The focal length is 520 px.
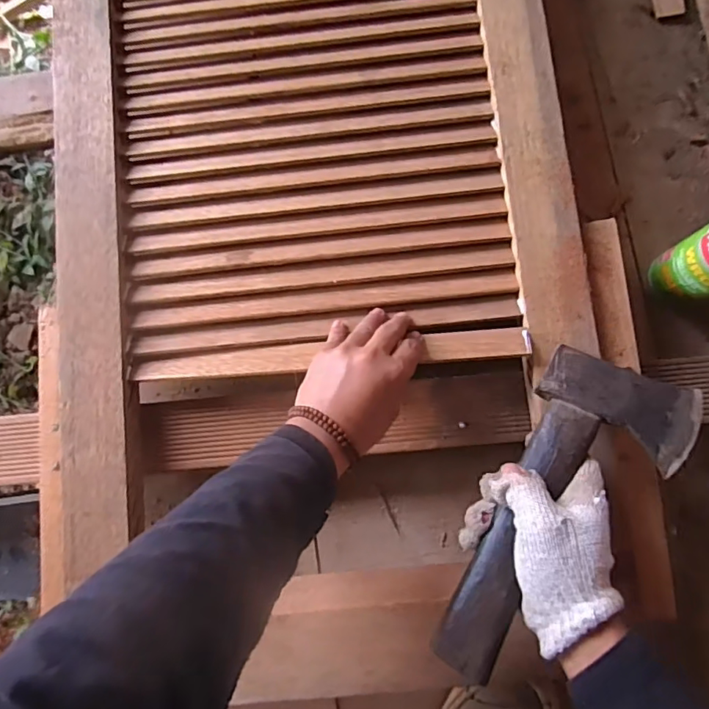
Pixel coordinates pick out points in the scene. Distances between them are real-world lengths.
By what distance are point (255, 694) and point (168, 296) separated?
0.37 metres

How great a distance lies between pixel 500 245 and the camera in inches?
19.78

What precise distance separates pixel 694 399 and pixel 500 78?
0.35 m

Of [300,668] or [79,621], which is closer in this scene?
[79,621]

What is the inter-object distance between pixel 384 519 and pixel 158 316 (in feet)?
1.01

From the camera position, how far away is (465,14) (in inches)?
21.33

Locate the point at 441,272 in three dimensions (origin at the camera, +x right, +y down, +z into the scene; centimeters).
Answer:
(8.4, -7.9, 50.3)

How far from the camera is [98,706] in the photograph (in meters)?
0.22

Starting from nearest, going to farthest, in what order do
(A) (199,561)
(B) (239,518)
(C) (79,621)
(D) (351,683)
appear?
1. (C) (79,621)
2. (A) (199,561)
3. (B) (239,518)
4. (D) (351,683)

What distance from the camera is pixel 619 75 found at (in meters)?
0.58

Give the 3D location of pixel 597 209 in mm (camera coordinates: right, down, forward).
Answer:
(268, -160, 570)

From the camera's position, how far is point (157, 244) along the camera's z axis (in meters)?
0.51

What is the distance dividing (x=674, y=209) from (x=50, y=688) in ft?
2.18

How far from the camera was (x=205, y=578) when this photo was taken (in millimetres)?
279

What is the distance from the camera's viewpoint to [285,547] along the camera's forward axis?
0.34 m

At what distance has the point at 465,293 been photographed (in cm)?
49.9

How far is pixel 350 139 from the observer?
52.0cm

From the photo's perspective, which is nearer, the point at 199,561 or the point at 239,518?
the point at 199,561

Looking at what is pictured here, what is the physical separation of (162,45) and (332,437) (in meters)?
0.47

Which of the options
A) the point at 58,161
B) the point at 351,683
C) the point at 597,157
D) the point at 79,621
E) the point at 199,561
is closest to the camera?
the point at 79,621

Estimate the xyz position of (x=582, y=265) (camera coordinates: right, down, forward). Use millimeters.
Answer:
(210, -82, 476)

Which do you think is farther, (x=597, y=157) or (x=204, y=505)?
(x=597, y=157)

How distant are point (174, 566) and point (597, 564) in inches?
10.80
